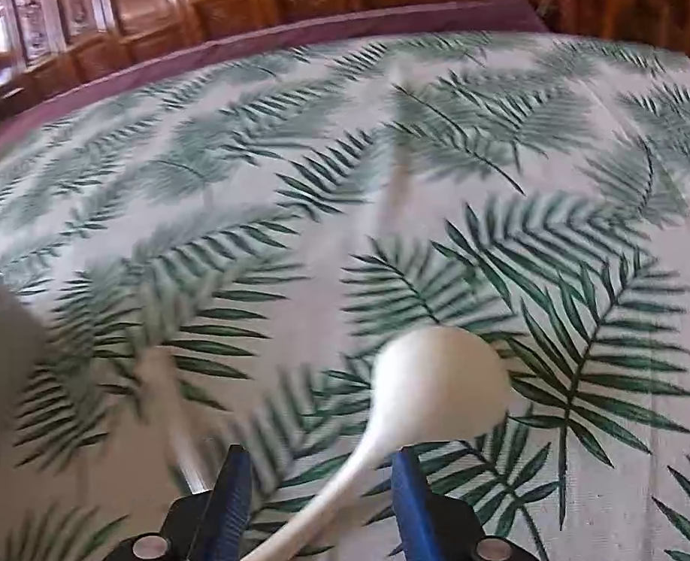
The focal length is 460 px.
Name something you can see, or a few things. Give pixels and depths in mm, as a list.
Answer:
- white ceramic spoon [400,412]: 157 mm

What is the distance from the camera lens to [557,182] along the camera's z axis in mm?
260

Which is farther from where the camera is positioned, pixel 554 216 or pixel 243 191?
pixel 243 191

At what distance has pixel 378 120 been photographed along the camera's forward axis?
0.344m

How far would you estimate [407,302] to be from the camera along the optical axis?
8.52 inches

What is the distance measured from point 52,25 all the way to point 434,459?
1.642 m

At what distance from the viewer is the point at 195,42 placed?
1114 millimetres

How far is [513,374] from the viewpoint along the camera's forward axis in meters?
0.181

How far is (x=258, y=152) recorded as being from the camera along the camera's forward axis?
0.345 m

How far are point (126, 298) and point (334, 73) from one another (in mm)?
303

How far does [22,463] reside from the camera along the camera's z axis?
0.191 m

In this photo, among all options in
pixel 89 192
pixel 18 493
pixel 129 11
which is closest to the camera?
pixel 18 493

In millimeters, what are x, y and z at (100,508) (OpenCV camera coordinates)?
(-110, 100, 168)

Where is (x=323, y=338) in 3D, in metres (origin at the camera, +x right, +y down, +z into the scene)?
(-0.010, 0.027, 0.211)

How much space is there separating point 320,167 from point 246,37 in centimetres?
89.9

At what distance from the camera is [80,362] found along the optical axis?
0.233 meters

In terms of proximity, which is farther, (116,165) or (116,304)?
(116,165)

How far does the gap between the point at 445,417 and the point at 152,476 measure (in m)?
0.127
